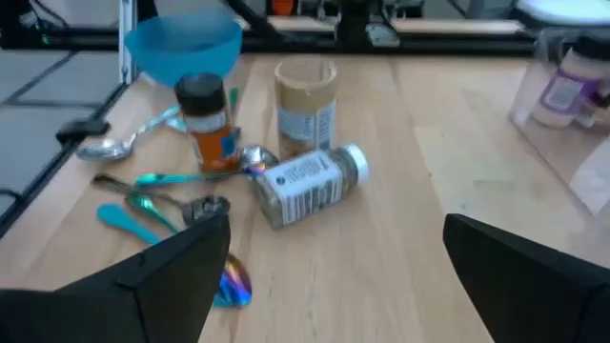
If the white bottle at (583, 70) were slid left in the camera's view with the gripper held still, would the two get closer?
Yes
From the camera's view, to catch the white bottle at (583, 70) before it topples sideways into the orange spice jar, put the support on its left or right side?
Left
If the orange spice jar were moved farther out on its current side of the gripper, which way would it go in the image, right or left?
Left
